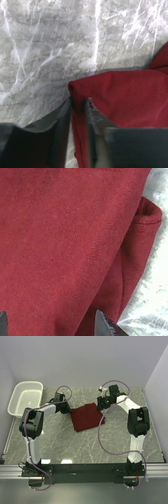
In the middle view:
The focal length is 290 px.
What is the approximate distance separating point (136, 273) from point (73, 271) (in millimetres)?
41

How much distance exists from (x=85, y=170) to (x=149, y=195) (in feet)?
0.141

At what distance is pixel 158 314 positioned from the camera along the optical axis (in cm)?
19.3

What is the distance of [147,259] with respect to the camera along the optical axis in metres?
0.185

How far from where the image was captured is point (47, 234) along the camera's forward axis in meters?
0.185

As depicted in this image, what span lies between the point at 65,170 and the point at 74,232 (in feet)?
0.123

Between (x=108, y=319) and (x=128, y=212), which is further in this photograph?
(x=128, y=212)

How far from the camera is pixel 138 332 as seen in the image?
19.8cm

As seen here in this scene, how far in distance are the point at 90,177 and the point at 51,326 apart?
93 millimetres

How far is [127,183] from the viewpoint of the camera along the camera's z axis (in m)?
0.166

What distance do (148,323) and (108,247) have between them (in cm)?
6.5

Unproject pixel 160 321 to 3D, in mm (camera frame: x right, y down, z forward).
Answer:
(51, 46, 193)

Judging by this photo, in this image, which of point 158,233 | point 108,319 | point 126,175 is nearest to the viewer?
point 108,319

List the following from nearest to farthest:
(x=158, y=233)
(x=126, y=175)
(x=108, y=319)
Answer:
1. (x=108, y=319)
2. (x=126, y=175)
3. (x=158, y=233)

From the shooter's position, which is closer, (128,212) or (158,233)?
(128,212)

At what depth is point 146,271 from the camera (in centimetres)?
19.3

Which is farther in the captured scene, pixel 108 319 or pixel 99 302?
pixel 99 302

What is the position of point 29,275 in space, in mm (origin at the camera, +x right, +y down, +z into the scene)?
(-36, 15, 189)

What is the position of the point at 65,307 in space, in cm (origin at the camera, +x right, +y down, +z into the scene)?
(-1.1, 3.4, 17.5)

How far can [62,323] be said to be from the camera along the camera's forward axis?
17.6 cm

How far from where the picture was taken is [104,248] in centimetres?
16.8

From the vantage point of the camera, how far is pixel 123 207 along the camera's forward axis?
166 millimetres

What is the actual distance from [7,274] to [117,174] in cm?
9.4
